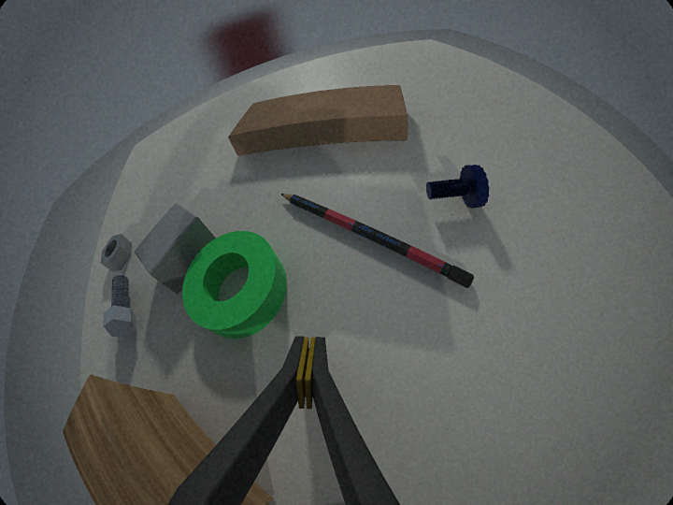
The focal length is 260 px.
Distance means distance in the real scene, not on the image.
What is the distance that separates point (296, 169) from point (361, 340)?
150 millimetres

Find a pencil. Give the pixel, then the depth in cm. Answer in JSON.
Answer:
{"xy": [385, 240], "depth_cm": 14.9}

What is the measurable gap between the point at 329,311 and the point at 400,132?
0.162 m

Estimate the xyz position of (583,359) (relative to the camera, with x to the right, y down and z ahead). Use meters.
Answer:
(0.143, 0.062, 0.091)

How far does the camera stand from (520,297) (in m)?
0.122

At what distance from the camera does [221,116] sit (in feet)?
1.055

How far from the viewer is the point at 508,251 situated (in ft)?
0.453

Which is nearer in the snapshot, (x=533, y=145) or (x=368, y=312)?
(x=368, y=312)

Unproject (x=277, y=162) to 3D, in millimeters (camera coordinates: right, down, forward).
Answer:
(-54, -82, 222)

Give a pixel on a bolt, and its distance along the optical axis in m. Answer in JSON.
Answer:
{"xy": [465, 186], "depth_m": 0.147}

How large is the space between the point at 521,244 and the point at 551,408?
10.3cm

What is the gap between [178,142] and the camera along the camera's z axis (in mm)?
309

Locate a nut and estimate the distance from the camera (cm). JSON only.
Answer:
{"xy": [119, 254], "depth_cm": 18.4}

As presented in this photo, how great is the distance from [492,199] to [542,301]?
0.081m

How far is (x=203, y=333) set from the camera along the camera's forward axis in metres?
0.143

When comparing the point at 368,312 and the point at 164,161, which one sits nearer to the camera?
the point at 368,312

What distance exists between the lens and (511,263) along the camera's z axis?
0.134 meters

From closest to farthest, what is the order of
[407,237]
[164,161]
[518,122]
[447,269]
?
[447,269] → [407,237] → [518,122] → [164,161]

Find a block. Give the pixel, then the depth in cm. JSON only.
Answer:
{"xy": [142, 441], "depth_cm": 6.3}

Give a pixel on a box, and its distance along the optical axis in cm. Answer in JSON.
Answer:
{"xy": [322, 119], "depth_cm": 20.3}

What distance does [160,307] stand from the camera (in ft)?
0.523

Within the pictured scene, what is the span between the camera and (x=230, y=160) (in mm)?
242
